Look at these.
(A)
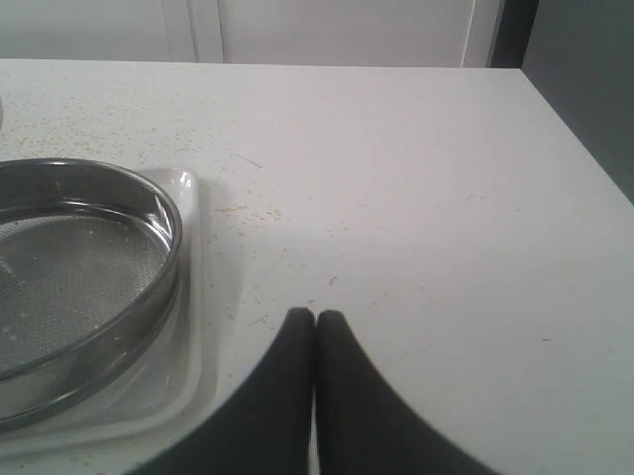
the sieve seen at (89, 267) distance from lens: 36 centimeters.
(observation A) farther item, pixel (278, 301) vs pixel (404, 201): Pixel (404, 201).
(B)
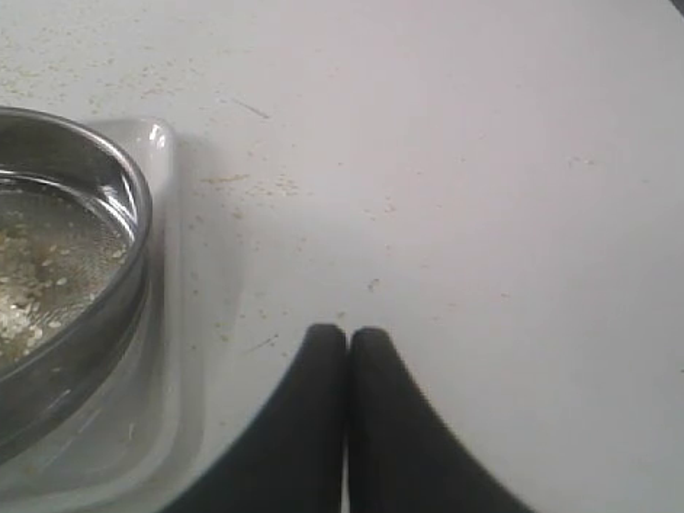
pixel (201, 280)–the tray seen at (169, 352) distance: 5 centimeters.
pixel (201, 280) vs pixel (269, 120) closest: Pixel (201, 280).
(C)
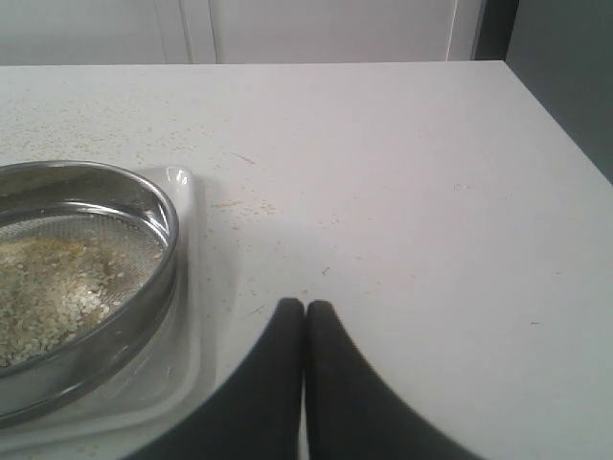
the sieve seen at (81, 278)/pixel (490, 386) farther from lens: The sieve seen at (81, 278).
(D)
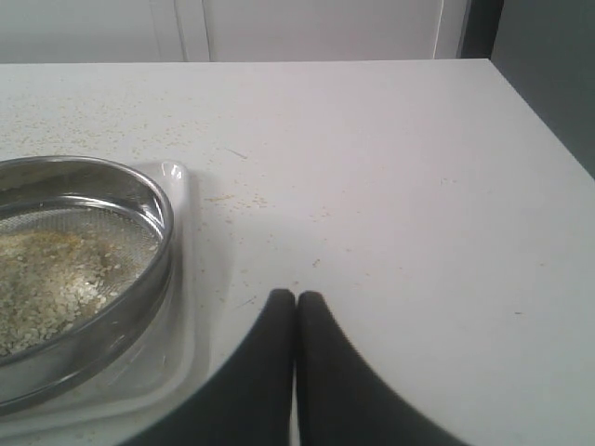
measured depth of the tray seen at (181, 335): 31 centimeters.
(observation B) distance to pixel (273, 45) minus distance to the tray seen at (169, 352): 24 centimeters.
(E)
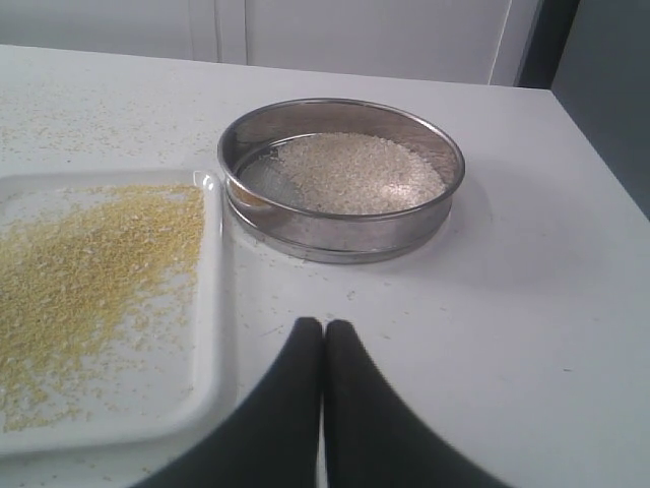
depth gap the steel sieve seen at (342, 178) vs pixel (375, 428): 40 centimeters.
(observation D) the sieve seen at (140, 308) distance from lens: 29 centimeters.
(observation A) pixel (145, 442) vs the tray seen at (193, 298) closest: Pixel (145, 442).
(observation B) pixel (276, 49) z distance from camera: 56 centimeters.
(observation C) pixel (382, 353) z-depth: 30 centimeters.
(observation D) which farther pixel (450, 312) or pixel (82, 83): Pixel (82, 83).
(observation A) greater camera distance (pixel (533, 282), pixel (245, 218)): Pixel (245, 218).
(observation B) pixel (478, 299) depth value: 36 centimeters.
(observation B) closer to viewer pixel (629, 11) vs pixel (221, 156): Pixel (221, 156).
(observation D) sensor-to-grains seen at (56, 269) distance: 34 centimeters.
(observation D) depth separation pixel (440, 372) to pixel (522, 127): 24 centimeters.
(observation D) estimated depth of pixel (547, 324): 31 centimeters.
